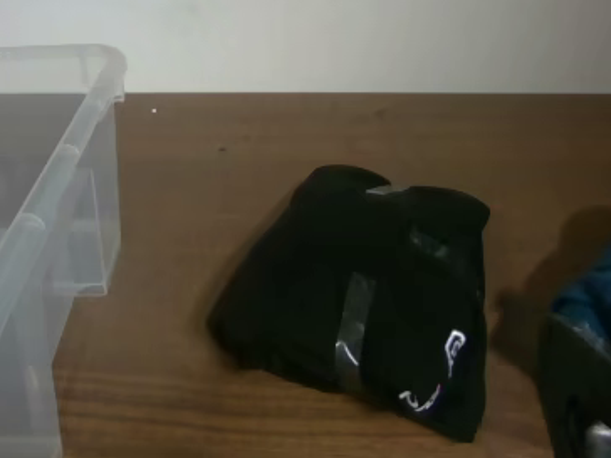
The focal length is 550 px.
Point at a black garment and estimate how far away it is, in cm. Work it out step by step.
Position in the image: (363, 240)
Edge pixels: (255, 246), (483, 324)
Apparent size = sqrt((483 - 255)^2 + (324 - 246)^2) = 241 px
Actual size: about 12.9 cm
Distance = focal length * actual size / apparent size = 550 * 12.9 / 241 = 29.4 cm
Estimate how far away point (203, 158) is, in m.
0.505
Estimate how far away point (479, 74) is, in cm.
61.7
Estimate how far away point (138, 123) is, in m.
0.571
